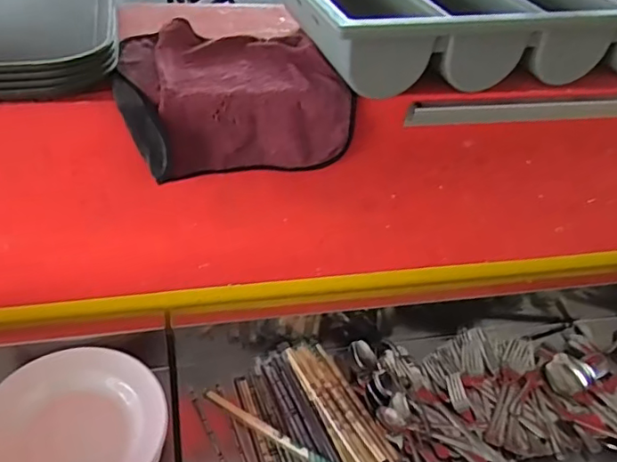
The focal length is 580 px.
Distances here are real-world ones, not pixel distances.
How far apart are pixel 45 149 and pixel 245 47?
0.27 meters

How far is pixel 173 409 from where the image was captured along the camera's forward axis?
803 mm

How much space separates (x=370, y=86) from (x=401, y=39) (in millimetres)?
56

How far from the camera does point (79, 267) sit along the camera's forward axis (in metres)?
0.74

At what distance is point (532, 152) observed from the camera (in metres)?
0.77

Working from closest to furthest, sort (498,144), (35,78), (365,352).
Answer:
1. (35,78)
2. (498,144)
3. (365,352)

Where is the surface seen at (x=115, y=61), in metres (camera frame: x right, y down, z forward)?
(-0.209, -0.182, 0.620)

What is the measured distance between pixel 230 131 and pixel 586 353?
2.200 ft

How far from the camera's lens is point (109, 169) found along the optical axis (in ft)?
2.16

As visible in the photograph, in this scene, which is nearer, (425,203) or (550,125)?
(550,125)

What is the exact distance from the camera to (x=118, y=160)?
0.65 m

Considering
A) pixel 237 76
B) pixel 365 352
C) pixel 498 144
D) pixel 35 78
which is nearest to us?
pixel 35 78

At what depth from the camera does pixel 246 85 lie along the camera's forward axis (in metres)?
0.64

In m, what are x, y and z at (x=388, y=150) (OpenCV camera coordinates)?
(0.099, -0.100, 0.731)

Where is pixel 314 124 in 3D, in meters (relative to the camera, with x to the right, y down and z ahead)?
(0.006, -0.122, 0.669)

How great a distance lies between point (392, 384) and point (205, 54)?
1.657ft

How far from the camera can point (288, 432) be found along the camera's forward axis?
2.519 feet

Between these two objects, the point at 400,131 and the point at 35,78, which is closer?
the point at 35,78

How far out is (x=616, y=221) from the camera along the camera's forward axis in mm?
939

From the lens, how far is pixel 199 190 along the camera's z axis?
28.06 inches

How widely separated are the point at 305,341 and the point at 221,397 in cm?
15.1

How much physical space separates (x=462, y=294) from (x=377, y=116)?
0.40 metres

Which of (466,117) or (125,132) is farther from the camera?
(466,117)
